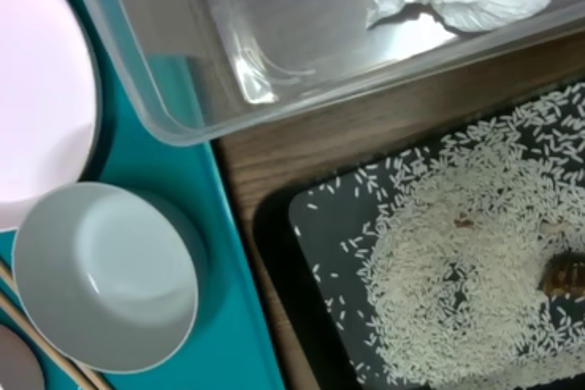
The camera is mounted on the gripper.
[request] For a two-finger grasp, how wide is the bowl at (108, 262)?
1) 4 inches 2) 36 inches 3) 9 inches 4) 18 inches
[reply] 1
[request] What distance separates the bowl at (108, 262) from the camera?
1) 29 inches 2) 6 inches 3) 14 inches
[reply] 3
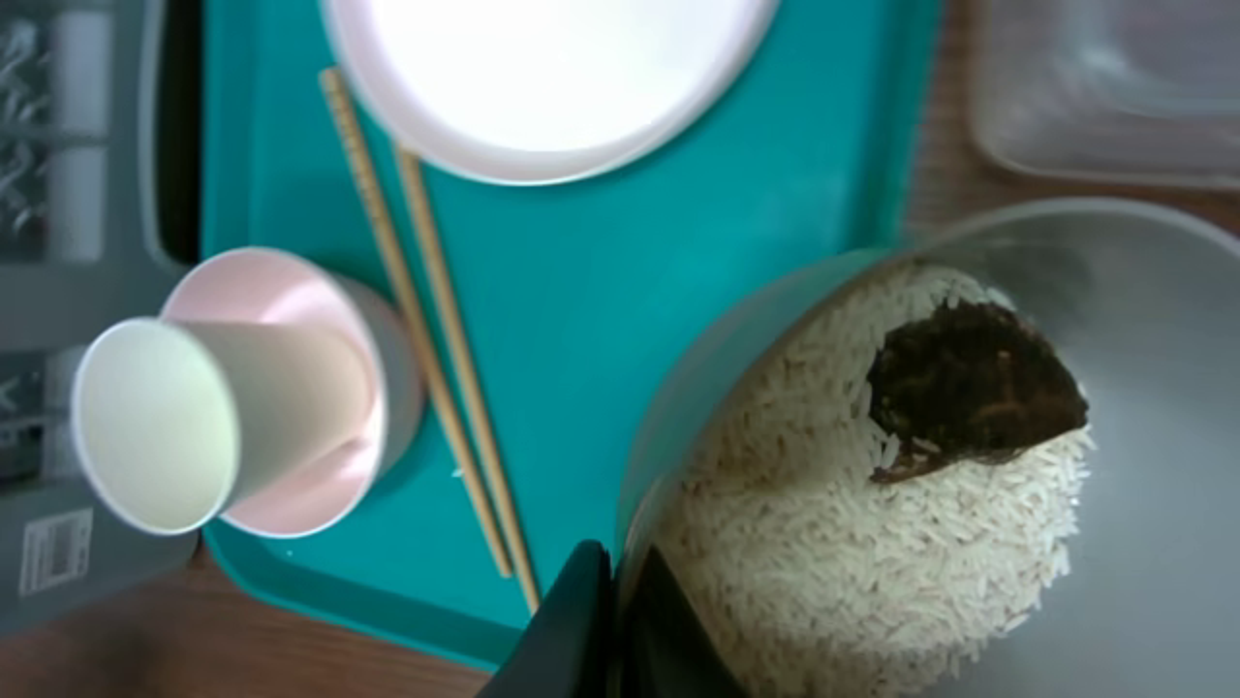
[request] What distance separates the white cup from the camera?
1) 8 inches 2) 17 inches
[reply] 1
